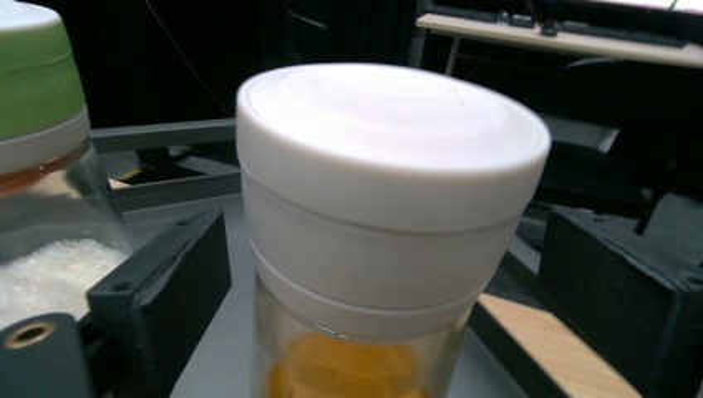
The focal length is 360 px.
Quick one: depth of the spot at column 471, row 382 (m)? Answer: Around 0.223 m
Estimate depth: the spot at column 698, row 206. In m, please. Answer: Around 1.639 m
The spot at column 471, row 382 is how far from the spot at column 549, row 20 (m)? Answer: Around 1.573 m
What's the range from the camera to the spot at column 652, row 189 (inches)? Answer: Around 40.9 in
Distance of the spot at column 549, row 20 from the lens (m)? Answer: Around 1.384 m
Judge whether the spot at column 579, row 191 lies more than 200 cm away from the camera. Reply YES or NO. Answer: NO
